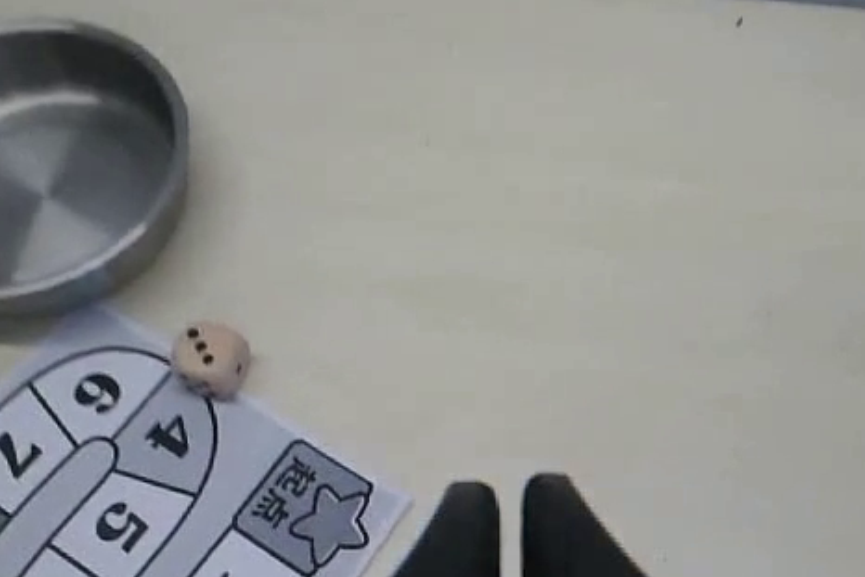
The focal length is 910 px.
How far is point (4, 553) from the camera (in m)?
0.43
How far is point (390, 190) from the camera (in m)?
0.53
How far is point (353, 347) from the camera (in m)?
0.48
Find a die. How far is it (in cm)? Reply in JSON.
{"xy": [208, 355], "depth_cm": 44.8}
